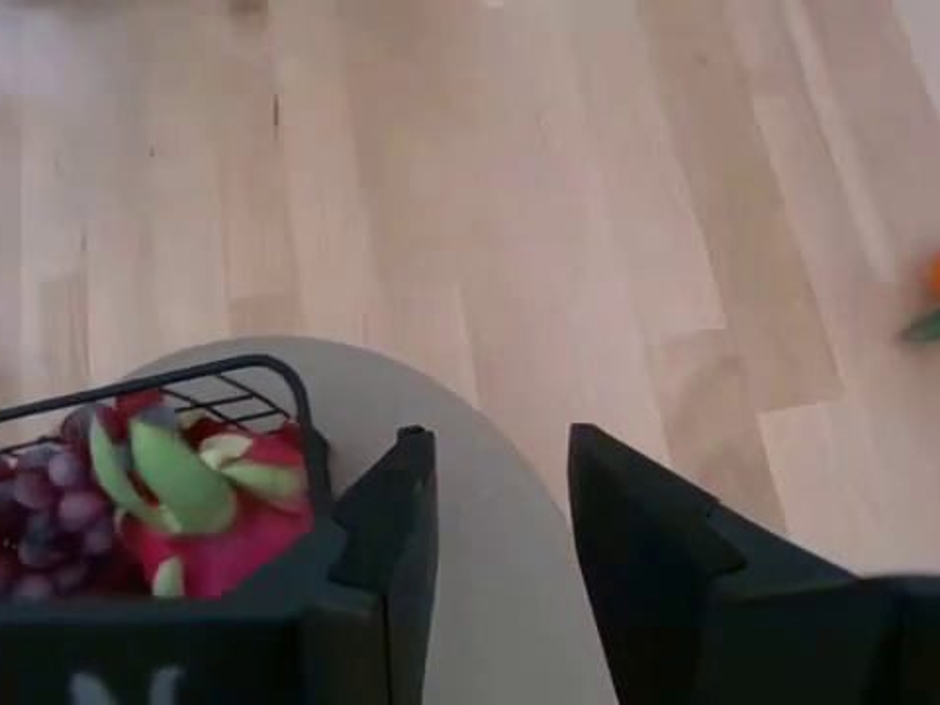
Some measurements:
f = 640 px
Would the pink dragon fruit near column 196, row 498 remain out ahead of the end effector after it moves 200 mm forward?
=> No.
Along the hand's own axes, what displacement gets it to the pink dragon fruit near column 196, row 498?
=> 0.091 m left, 0.064 m down, 0.084 m forward.
